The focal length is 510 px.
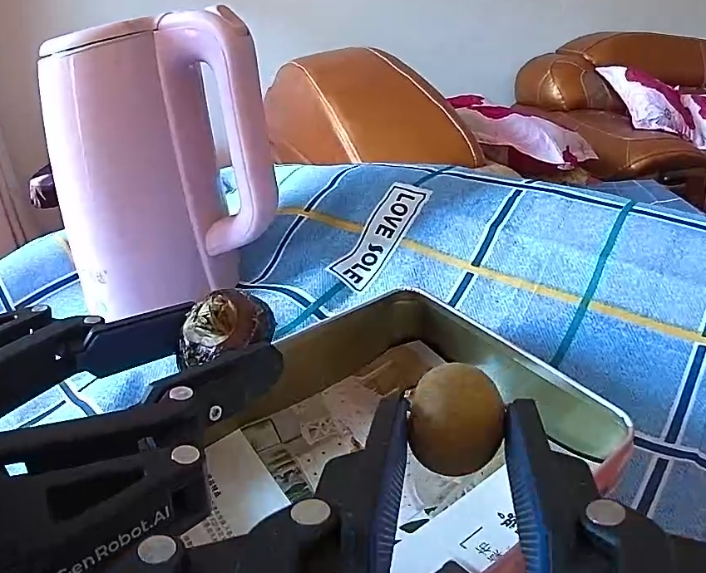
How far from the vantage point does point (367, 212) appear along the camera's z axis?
39.0 centimetres

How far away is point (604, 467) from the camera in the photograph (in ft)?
0.51

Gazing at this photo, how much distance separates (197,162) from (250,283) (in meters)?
0.11

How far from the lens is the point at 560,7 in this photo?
2134mm

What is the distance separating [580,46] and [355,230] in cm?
235.5

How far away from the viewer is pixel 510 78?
2.27 meters

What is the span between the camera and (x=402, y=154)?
1008 millimetres

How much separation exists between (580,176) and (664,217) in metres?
1.27

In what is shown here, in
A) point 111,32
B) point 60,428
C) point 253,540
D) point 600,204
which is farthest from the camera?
point 600,204

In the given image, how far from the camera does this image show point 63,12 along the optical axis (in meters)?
1.70

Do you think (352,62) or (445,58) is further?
(445,58)

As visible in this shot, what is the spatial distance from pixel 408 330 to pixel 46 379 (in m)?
0.20

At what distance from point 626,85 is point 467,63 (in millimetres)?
752

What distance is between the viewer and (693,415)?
215 millimetres

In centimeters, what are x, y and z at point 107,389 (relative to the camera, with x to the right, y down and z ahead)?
(-15.2, 6.1, 28.2)

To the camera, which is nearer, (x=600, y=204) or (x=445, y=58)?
(x=600, y=204)

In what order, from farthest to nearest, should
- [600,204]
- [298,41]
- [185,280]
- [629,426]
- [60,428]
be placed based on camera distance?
1. [298,41]
2. [185,280]
3. [600,204]
4. [629,426]
5. [60,428]

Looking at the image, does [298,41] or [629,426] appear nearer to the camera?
[629,426]

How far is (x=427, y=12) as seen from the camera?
205.3 cm

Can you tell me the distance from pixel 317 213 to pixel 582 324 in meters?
0.23

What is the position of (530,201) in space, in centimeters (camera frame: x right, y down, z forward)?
(12.2, -6.0, 33.7)

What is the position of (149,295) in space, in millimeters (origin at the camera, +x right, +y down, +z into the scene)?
(-149, 6, 350)

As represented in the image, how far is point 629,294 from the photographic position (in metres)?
0.27
